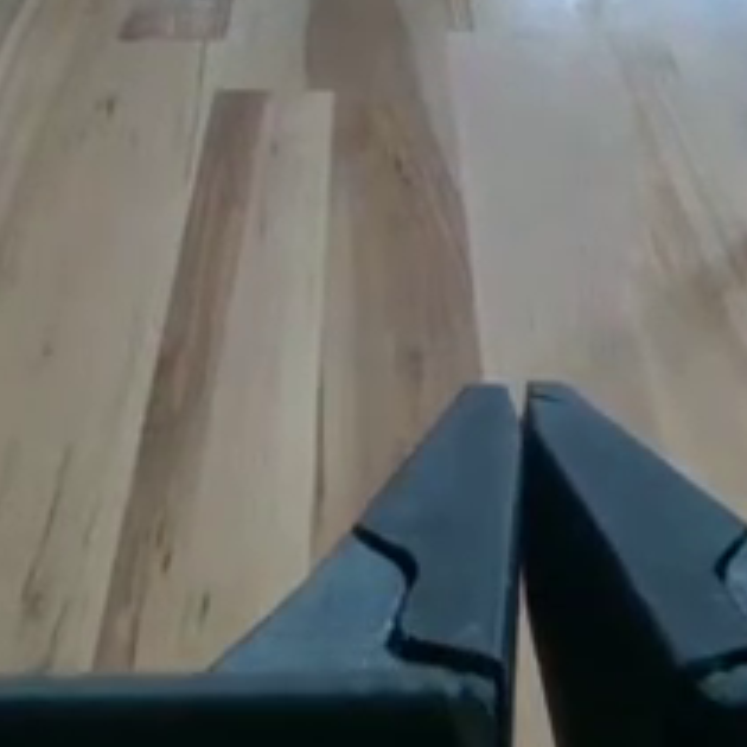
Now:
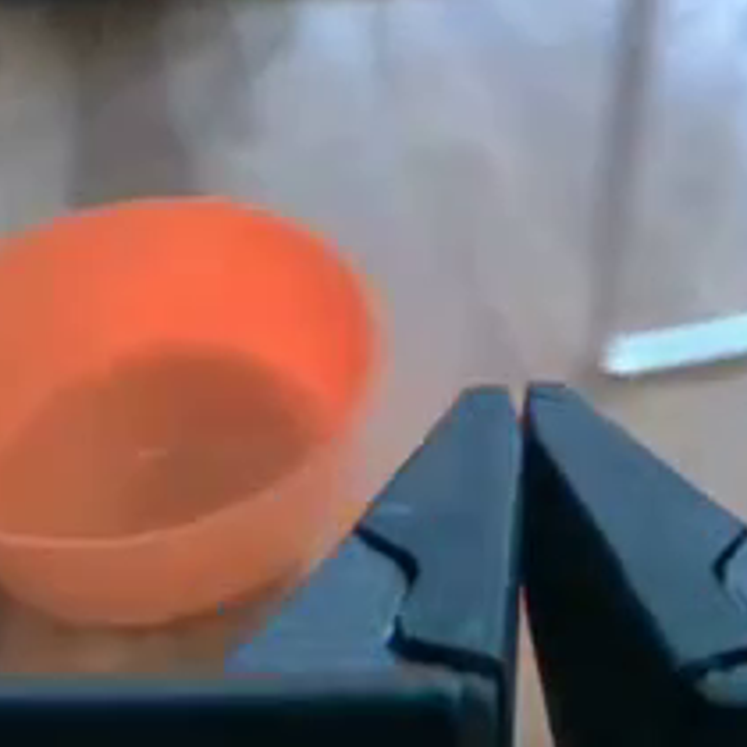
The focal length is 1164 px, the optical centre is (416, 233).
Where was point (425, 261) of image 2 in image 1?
[614, 137]
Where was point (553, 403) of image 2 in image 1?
on the gripper
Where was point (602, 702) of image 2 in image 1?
on the gripper
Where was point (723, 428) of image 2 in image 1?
out of view
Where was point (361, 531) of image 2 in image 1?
on the gripper
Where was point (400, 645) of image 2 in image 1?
on the gripper
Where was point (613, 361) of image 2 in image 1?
out of view
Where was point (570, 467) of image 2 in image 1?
on the gripper
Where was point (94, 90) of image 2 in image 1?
out of view
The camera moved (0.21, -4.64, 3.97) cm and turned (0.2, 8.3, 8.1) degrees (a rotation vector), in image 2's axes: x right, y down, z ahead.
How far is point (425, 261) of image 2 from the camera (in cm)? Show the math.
Match in image 1: (614, 137)
Lens distortion: small
Without the rotation = (614, 137) rotated by (-0.2, -8.3, -8.1) degrees = (429, 128)
Disparity in y = 128 - 261 = -133 px
Pixels from centre = 128 - 233 = -105 px
Depth = (focal length * move down - pixels from centre * move ahead) / disparity = (1164 * (-4.64) - (-105) * 3.97) / (-133) = (-5400.96 - (-416.85)) / (-133) = -4984.11 / (-133) = 37.5 cm
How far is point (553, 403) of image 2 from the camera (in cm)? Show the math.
Match in image 1: it moves with the camera, so can't triangulate
Depth: about 10.0 cm
